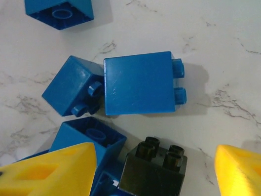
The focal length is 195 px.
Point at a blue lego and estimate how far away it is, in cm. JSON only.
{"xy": [140, 83], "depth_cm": 10.3}
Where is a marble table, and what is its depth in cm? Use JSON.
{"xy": [243, 58], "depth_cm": 12.2}
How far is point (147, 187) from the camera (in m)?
0.10
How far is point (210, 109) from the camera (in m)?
0.12
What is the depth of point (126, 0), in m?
0.14
